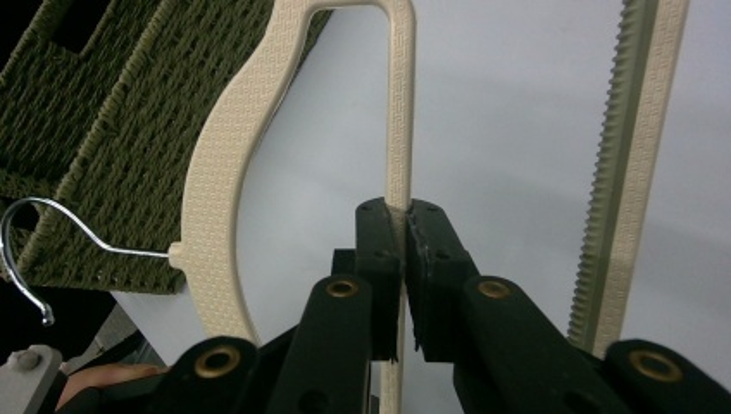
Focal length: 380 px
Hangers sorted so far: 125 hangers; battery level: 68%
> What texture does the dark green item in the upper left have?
Woven
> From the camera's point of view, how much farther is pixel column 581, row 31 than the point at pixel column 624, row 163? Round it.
0.15 metres.
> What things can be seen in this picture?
Beige hangers, a green woven basket, black gripper jaws, a white surface
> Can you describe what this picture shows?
A black gripper is holding the bar of a beige clothes hanger with a metal hook above a white surface, with a dark green woven item nearby.
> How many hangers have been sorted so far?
125 hangers
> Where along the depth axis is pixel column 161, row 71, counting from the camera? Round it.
0.25 metres.
